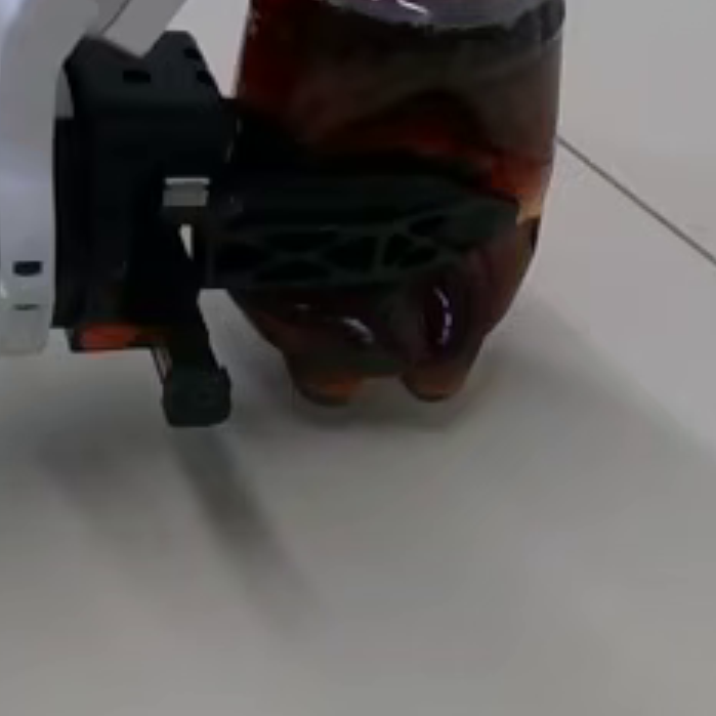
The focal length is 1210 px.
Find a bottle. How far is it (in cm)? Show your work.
Position in the image: (407, 23)
Endpoints: (244, 45), (557, 67)
Size in pixels = √((557 - 244)² + (67 - 45)²) = 314 px
True size ≈ 6.7 cm
Depth = focal length · true size / size in pixels = 1210 · 6.7 / 314 = 25.8 cm
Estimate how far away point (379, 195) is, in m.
0.254
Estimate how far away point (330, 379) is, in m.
0.298
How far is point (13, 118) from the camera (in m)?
0.222
